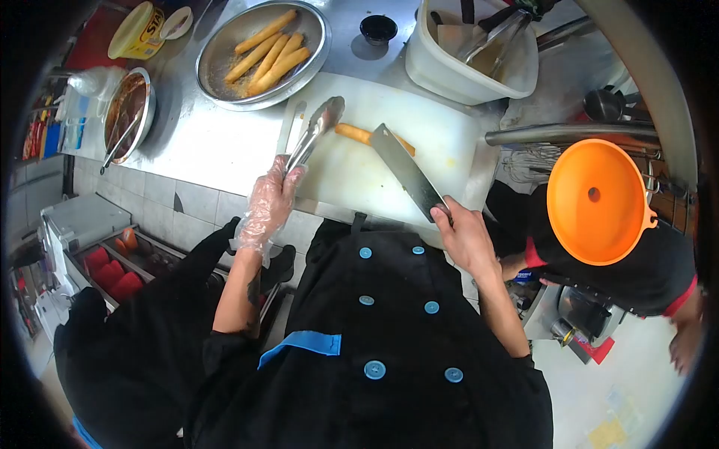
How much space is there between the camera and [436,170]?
0.438 meters

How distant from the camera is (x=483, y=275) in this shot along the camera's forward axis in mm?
294

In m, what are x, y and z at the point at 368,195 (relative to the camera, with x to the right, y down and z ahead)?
(0.015, -0.080, 0.444)

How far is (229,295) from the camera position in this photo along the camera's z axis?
0.331 meters

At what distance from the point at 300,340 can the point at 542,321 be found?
1.448 m

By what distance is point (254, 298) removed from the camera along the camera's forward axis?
13.86 inches

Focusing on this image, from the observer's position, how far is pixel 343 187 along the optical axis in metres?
0.434

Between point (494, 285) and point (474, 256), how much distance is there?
57mm

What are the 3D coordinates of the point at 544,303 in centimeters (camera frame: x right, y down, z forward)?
(106.3, 38.6, 96.8)

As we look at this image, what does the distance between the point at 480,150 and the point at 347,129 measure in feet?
0.951

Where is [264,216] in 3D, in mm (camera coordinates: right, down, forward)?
(-149, -31, 337)

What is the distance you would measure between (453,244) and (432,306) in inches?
3.79

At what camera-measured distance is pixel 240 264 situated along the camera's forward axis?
0.337 meters

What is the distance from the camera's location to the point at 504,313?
0.969 feet

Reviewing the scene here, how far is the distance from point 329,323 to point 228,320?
0.207 m

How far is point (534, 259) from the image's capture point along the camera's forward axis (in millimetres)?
475

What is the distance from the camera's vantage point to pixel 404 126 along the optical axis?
40.7 centimetres
